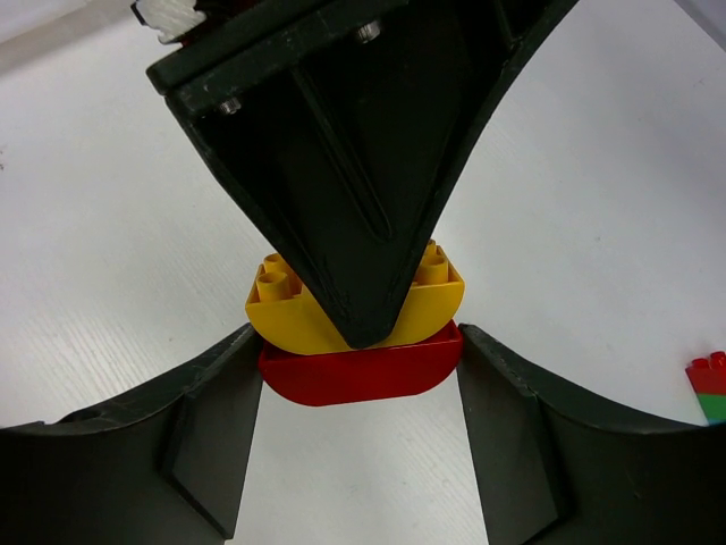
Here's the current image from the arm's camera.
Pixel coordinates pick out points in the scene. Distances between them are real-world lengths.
Input: Measure how far point (108, 351) and point (577, 278) are from each other.
Output: Roughly 0.354 m.
Input: Give the depth of point (577, 278) relative to the camera.
Output: Roughly 0.344 m.
Input: Which of these is closer to the viewer: point (108, 351) or point (627, 425)?
Output: Point (627, 425).
Input: Less than 0.2 m between the lens and point (313, 154)? (yes/no)
Output: Yes.
Input: I'm wondering how far point (129, 82) is from point (186, 199).
Output: Roughly 0.115 m.
